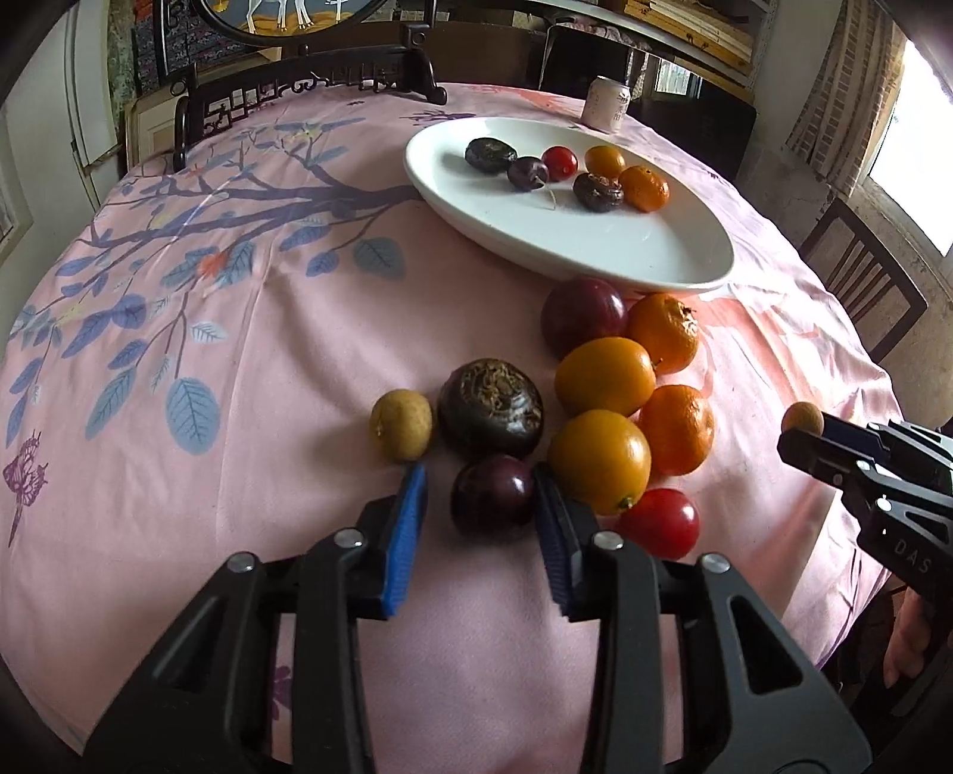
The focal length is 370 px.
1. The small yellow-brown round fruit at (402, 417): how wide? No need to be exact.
2 cm
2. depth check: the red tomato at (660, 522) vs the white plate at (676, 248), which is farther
That would be the white plate.
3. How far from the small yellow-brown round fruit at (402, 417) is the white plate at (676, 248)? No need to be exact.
The distance is about 24 cm.
